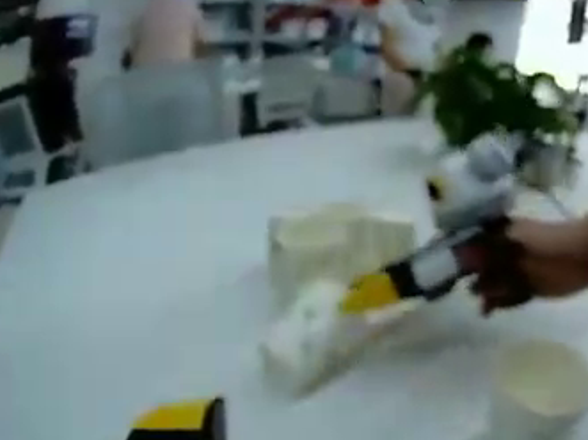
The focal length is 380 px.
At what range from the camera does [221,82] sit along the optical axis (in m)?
1.147

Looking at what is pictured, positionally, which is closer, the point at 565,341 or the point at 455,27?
the point at 565,341

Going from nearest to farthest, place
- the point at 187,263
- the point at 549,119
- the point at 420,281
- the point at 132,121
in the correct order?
1. the point at 420,281
2. the point at 187,263
3. the point at 549,119
4. the point at 132,121

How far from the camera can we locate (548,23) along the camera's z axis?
4059 mm

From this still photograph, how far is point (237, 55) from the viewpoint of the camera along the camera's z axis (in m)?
4.779

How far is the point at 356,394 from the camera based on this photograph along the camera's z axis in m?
0.298

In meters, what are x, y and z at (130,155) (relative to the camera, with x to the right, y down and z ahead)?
(-0.504, -0.189, 1.050)

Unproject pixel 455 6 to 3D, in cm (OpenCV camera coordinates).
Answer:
(250.2, -383.4, 544.2)

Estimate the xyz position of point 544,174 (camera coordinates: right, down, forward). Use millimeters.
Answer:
(552, -111, 710)

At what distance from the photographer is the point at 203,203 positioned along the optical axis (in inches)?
28.11

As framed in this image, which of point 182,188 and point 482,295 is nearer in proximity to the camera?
point 482,295

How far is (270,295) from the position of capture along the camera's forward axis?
0.440m

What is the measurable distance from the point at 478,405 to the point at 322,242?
219mm

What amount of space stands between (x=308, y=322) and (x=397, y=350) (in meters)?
0.099

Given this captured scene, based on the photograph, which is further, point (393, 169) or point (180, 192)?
point (393, 169)

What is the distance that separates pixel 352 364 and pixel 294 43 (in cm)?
535.1

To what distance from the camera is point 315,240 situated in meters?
0.391

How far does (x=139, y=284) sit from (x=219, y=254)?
12.5 cm

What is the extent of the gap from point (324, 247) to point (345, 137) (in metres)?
0.869

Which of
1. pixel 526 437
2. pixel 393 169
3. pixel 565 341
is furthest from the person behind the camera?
pixel 393 169

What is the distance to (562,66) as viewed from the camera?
4.032 metres

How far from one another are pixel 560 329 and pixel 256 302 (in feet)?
1.144

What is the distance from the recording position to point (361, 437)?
258mm
